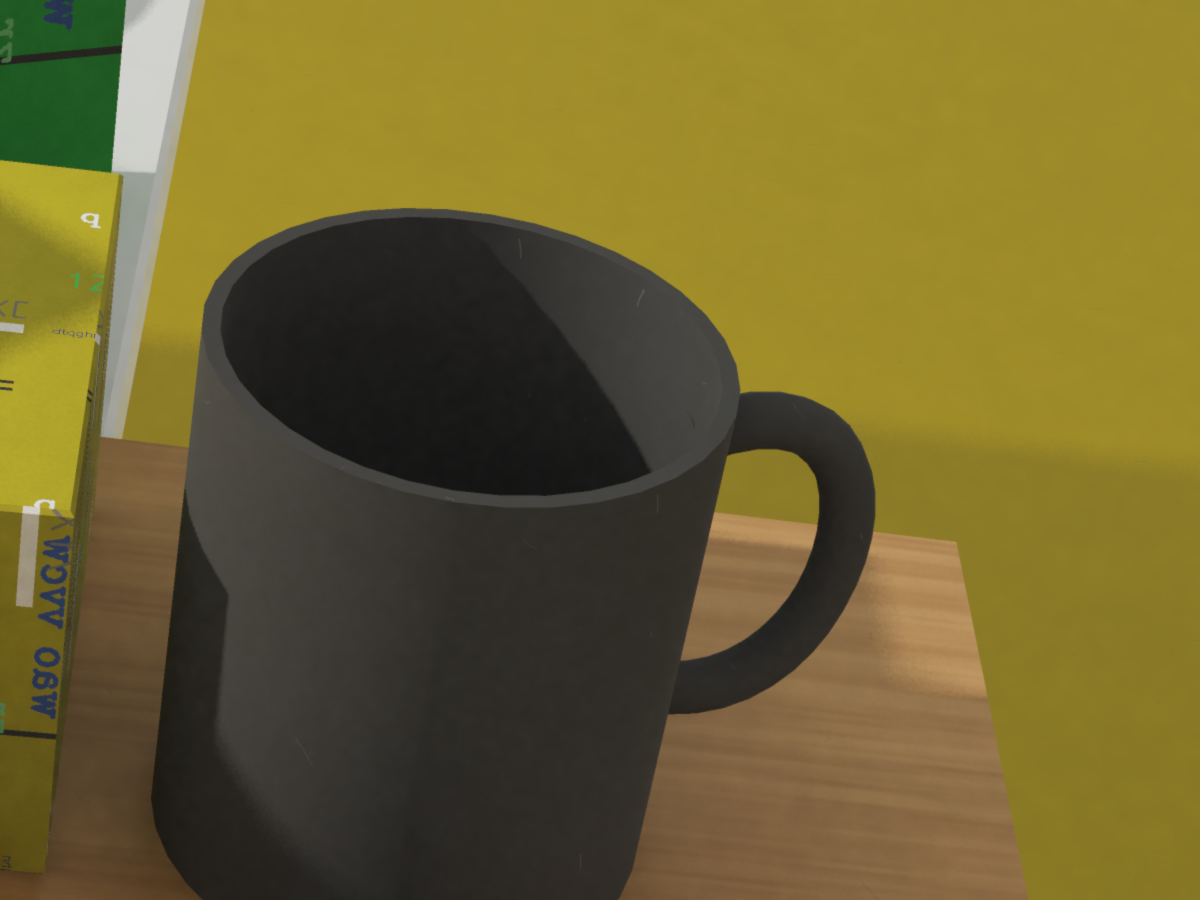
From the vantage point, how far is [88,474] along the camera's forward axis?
531 mm

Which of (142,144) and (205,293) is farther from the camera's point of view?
(205,293)

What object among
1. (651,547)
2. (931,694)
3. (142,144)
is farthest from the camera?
(142,144)

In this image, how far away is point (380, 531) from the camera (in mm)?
458

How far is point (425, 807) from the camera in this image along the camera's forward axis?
487 millimetres

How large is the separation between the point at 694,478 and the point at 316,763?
0.08m

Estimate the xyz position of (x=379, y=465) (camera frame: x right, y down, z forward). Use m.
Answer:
(-0.040, 0.003, 0.550)

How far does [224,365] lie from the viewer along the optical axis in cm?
47.3

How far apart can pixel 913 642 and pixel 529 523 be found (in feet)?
0.57

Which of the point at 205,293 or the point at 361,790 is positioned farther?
the point at 205,293

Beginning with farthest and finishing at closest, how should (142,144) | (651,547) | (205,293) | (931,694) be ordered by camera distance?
1. (205,293)
2. (142,144)
3. (931,694)
4. (651,547)

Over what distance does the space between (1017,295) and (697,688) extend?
1.85 meters

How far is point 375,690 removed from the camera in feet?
1.56

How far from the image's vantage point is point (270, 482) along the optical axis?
464 millimetres

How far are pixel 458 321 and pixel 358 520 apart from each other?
84 mm

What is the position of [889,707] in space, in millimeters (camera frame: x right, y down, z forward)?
(57, 50, 592)

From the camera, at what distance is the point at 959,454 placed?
2158 mm

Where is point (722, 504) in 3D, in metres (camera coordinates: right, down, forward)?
(0.083, 0.037, 2.056)

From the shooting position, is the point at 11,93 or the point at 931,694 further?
the point at 11,93

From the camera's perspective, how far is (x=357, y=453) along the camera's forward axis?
54.7cm

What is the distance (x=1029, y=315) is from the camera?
92.06 inches

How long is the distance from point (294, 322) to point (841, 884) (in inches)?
5.58

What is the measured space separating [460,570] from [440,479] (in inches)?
3.72
